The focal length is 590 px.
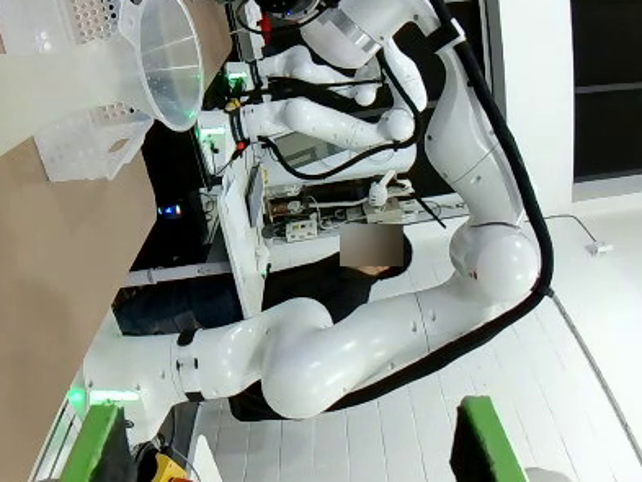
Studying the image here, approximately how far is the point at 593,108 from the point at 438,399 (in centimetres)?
269.8

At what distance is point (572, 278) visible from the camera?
3844 mm

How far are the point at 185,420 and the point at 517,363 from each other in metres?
2.562

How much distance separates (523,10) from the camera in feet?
12.677

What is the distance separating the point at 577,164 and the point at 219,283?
11.153ft

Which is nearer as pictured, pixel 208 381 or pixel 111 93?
pixel 111 93

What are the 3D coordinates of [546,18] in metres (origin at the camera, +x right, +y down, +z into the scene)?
(1.648, -1.610, 3.892)

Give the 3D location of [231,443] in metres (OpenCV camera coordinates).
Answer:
(-0.493, 1.126, 3.132)

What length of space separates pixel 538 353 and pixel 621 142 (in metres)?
2.222

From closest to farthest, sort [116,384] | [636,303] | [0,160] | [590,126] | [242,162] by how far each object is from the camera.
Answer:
[0,160] < [116,384] < [242,162] < [636,303] < [590,126]

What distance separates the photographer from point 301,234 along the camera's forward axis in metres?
4.849

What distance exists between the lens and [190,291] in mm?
2502

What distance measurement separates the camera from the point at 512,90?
4173 millimetres

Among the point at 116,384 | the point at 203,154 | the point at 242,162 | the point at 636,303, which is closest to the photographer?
the point at 116,384

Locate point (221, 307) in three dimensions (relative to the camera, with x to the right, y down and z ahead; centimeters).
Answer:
(-42.4, 28.6, 248.7)

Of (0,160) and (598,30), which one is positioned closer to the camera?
(0,160)

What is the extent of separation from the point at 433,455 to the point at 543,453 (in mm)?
565

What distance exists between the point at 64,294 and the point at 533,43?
13.586 feet

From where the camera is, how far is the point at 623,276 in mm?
3722

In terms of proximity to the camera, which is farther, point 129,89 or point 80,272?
point 80,272

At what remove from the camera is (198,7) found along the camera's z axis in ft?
6.825

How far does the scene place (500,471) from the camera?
4.15 inches

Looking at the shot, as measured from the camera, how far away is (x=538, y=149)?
441.5 cm
